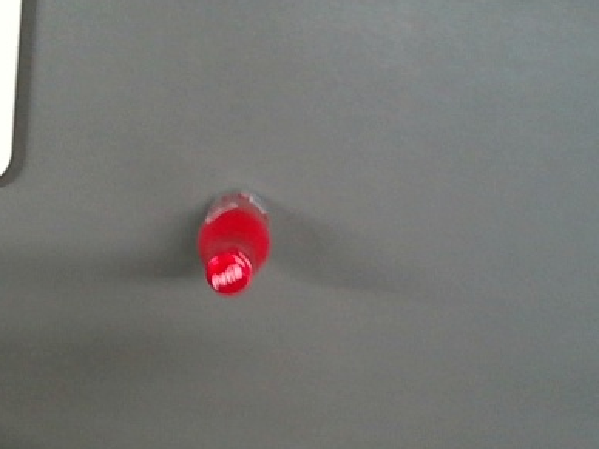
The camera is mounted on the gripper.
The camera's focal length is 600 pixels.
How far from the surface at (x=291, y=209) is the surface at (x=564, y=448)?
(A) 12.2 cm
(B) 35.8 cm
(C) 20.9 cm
B
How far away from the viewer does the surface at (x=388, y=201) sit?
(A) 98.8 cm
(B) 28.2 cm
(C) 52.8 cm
C
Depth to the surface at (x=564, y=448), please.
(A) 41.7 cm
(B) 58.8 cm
B
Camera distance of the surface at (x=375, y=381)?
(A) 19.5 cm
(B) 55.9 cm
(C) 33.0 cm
B
